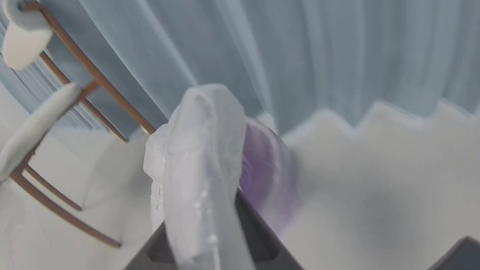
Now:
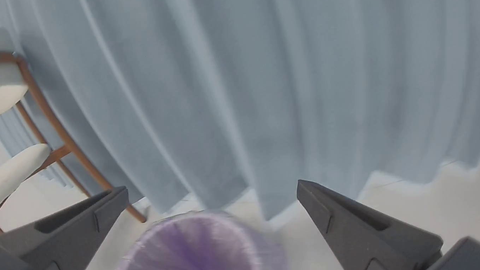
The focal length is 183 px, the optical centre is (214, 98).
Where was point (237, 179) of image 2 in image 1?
[253, 101]
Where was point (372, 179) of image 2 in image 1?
[375, 106]
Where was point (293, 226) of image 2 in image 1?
[304, 146]
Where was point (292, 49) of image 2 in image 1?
out of view
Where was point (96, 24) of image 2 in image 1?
out of view
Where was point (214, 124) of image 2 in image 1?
[232, 46]
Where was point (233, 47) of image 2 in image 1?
out of view
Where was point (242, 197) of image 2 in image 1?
[257, 119]
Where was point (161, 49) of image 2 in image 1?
out of view
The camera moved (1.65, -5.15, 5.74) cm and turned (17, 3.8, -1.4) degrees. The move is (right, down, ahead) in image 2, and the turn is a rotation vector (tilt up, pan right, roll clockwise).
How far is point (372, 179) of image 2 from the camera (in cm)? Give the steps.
In image 1: (375, 106)
Lens distortion: too large to triangulate
Depth ≈ 36.9 cm
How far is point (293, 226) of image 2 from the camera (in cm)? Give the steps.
In image 1: (304, 146)
Lens distortion: too large to triangulate
Depth ≈ 38.7 cm
